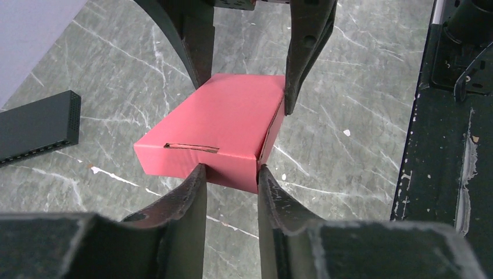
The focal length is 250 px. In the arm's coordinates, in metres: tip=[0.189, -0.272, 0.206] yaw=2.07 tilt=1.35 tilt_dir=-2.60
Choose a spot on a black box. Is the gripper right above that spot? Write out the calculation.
Black box: pixel (40, 124)
Where the gripper would land: (235, 170)
Gap right in the image ≈ -0.381 m
Gap up in the image ≈ 0.159 m
Image right, in the arm's axes = (cos(yaw), sin(yaw)) = (cos(2.07), sin(2.07)) = (-0.479, 0.878)
Image up, in the arm's axes = (-sin(yaw), cos(yaw)) = (-0.878, -0.479)
Move = gap right * image right + gap up * image up = -0.381 * (-0.479, 0.878) + 0.159 * (-0.878, -0.479) = (0.043, -0.411) m
New position = tip + move = (0.189, -0.272) + (0.043, -0.411) = (0.232, -0.683) m
Distance to move = sqrt(0.043^2 + (-0.411)^2) = 0.413 m
Lined up (within 0.02 m)? 0.413 >= 0.02, so no
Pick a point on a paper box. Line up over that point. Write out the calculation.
Paper box: pixel (218, 132)
Where the gripper would land: (235, 170)
Gap right in the image ≈ -0.011 m
Gap up in the image ≈ 0.025 m
Image right, in the arm's axes = (cos(yaw), sin(yaw)) = (cos(2.07), sin(2.07)) = (-0.479, 0.878)
Image up, in the arm's axes = (-sin(yaw), cos(yaw)) = (-0.878, -0.479)
Move = gap right * image right + gap up * image up = -0.011 * (-0.479, 0.878) + 0.025 * (-0.878, -0.479) = (-0.017, -0.022) m
New position = tip + move = (0.189, -0.272) + (-0.017, -0.022) = (0.172, -0.294) m
Distance to move = sqrt((-0.017)^2 + (-0.022)^2) = 0.028 m
Lined up to begin with (within 0.02 m)? 0.028 >= 0.02, so no
